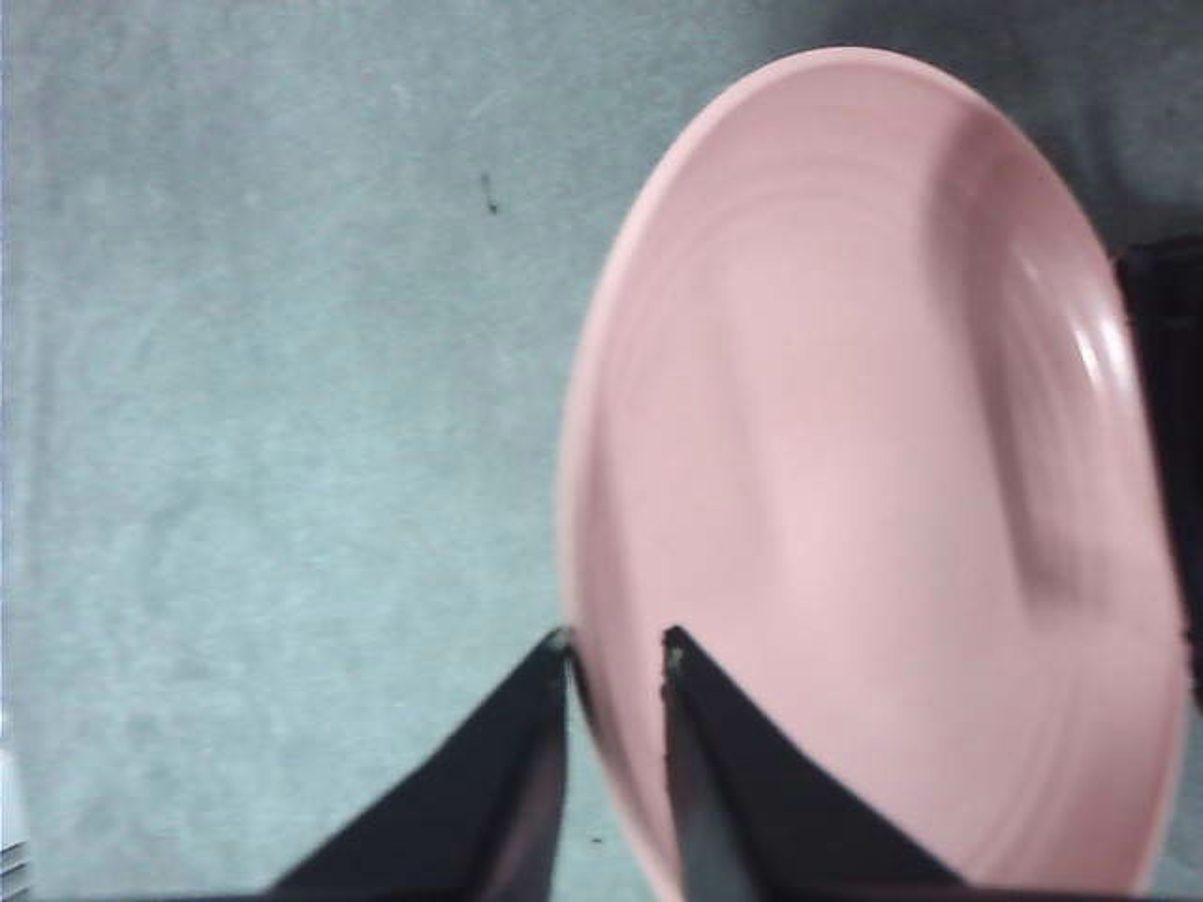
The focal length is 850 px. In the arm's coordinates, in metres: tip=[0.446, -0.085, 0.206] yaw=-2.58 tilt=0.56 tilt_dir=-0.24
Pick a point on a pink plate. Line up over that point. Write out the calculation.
Pink plate: at (858, 461)
Going straight down, the gripper lands at: (622, 657)
Gap right in the picture ≈ 0.024 m
Gap up in the picture ≈ 0.030 m
Picture right, in the arm's axes = (cos(yaw), sin(yaw)) = (cos(-2.58), sin(-2.58)) = (-0.846, -0.533)
Picture up, in the arm's axes = (-sin(yaw), cos(yaw)) = (0.533, -0.846)
Move = gap right × picture right + gap up × picture up = 0.024 × (-0.846, -0.533) + 0.030 × (0.533, -0.846) = (-0.004, -0.038) m
Goal = tip + move = (0.446, -0.085) + (-0.004, -0.038) = (0.442, -0.123) m
Distance to move = √((-0.004)² + (-0.038)²) = 0.038 m
Already lined up (within 0.02 m)? 0.038 ≥ 0.02, so no
